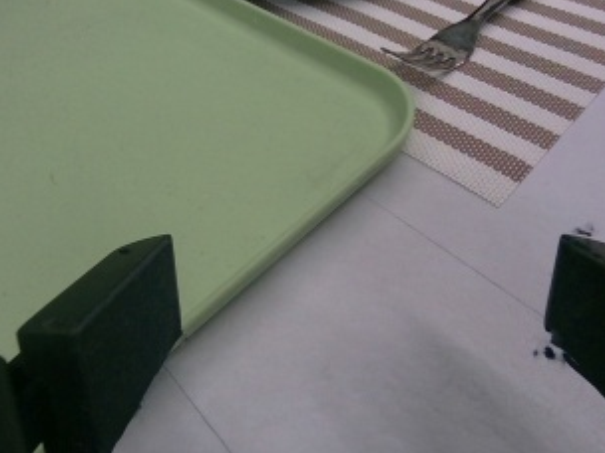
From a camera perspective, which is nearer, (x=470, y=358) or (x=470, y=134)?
(x=470, y=358)

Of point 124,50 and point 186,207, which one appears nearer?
point 186,207

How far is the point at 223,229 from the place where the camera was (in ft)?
0.55

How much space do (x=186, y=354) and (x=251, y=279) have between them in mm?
32

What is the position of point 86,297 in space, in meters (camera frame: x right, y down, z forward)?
(-0.034, 0.011, 0.070)

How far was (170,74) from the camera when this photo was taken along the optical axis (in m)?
0.23

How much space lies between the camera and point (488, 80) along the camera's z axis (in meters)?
0.21

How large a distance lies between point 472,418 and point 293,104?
0.491ft

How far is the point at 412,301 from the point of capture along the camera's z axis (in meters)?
0.14

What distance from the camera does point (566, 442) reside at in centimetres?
11.6

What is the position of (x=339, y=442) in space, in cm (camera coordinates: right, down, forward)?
(1.0, 6.1, 12.1)

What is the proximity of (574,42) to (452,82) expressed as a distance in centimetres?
7.4

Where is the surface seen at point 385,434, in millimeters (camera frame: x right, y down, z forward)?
(24, 59, 121)

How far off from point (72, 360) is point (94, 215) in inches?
4.92

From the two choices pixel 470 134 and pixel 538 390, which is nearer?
pixel 538 390

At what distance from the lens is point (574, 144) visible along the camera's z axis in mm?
179

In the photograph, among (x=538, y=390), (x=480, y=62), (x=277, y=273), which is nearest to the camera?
(x=538, y=390)

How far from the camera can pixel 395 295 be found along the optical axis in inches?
5.75

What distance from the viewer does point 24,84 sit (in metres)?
0.23

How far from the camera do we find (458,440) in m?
0.12

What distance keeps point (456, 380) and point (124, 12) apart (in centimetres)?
27.2

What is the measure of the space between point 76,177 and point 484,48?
0.21m

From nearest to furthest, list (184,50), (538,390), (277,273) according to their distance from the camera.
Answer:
(538,390)
(277,273)
(184,50)
